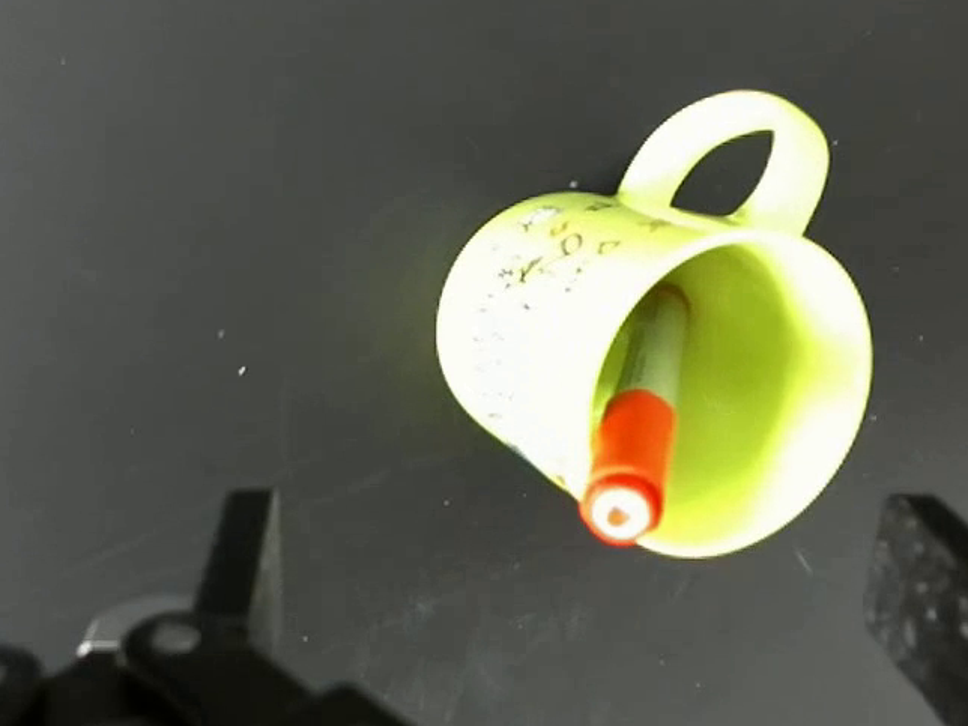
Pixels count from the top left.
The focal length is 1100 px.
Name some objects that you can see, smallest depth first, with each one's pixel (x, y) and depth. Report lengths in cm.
1. red marker: [633, 441], 25.6 cm
2. yellow mug: [771, 400], 30.7 cm

